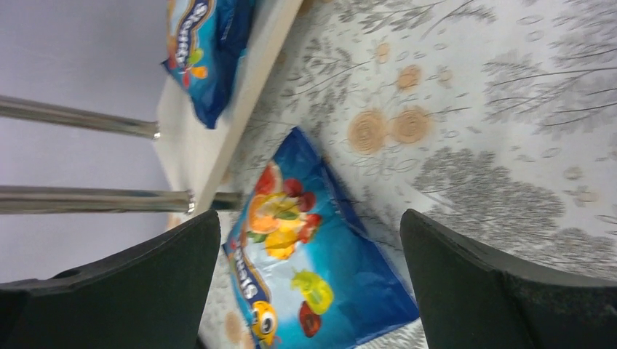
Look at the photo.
Which side should I shove the silver leg at (22, 109) from, right or left, so it slides out of the frame across the closer side edge?
=> Right.
In the picture, is moving to the silver leg at (22, 109) from the centre a move away from or towards the left edge?
=> Towards.
